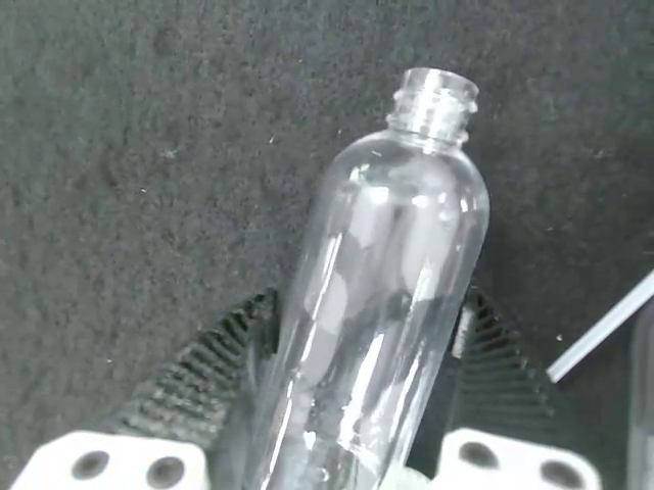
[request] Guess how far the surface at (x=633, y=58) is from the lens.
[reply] Its depth is about 11.7 cm.
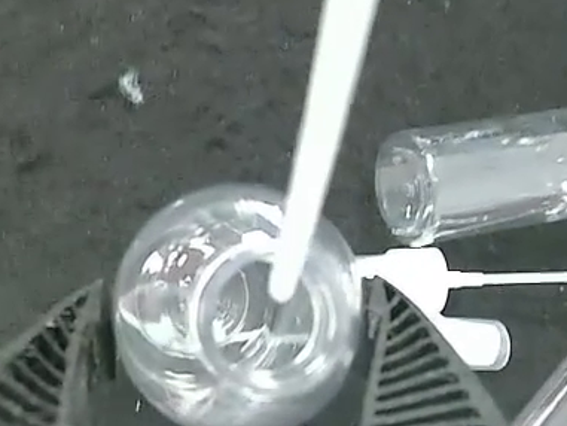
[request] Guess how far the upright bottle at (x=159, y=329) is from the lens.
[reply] Its depth is about 12.3 cm.
